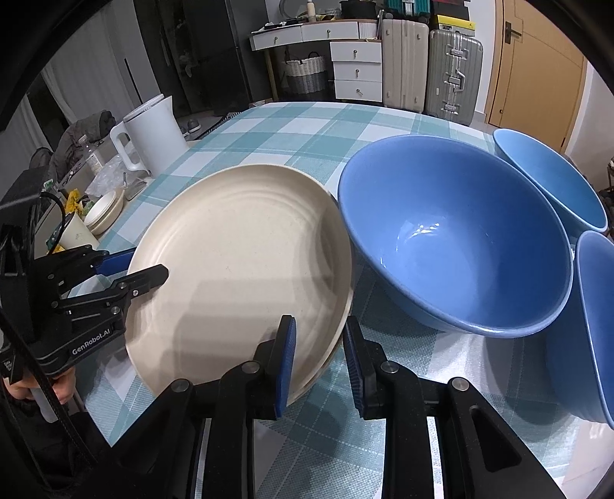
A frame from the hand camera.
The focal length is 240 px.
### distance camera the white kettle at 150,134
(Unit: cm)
48.4 cm

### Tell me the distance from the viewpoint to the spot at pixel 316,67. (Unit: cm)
144.1 cm

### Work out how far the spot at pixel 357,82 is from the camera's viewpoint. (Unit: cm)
142.9 cm

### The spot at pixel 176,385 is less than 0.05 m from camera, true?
nope

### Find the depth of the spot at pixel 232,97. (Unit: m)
1.785 m

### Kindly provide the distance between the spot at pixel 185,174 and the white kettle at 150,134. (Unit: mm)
350 mm

